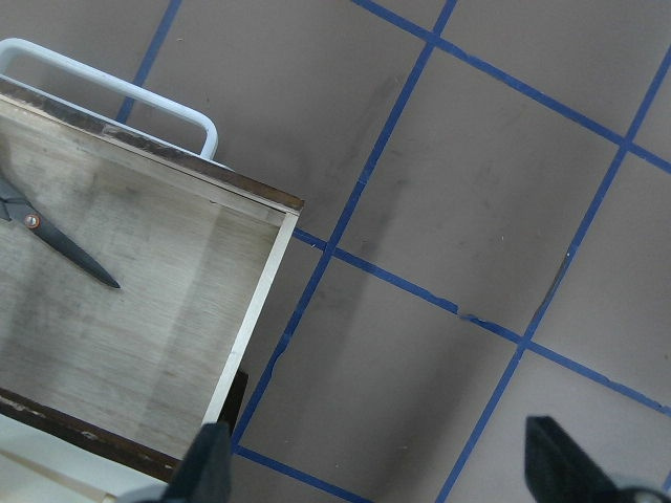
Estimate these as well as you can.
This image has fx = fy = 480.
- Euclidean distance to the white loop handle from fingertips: 0.365 m
